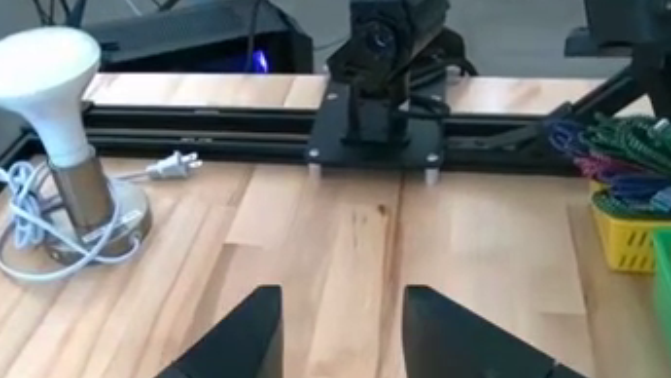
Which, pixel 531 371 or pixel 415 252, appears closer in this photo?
pixel 531 371

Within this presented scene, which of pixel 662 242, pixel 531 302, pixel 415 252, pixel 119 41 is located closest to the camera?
pixel 662 242

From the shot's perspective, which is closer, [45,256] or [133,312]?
[133,312]

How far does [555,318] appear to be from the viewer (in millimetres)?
447

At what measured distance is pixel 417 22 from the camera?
509mm

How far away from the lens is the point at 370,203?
0.56m

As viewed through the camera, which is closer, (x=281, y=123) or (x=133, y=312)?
(x=133, y=312)

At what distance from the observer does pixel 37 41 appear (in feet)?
1.48

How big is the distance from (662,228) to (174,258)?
358mm

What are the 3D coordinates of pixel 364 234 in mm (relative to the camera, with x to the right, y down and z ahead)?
(23, 38, 526)

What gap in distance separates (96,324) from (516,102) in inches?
18.47

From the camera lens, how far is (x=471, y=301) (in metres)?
0.46

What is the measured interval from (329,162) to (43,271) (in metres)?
0.26

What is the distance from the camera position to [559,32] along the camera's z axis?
2920mm

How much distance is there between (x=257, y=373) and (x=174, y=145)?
57.9cm

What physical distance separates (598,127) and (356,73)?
0.20 metres

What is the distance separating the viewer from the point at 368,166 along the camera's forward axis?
0.57 metres

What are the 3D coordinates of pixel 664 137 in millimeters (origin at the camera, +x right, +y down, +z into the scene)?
(221, -34, 443)

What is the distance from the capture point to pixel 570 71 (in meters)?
2.61

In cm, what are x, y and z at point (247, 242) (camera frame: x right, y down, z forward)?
(-7.4, 4.5, 52.2)

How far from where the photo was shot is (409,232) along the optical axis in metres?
0.53

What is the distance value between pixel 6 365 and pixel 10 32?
10.247ft

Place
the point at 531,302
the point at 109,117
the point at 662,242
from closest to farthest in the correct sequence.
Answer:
the point at 662,242, the point at 531,302, the point at 109,117
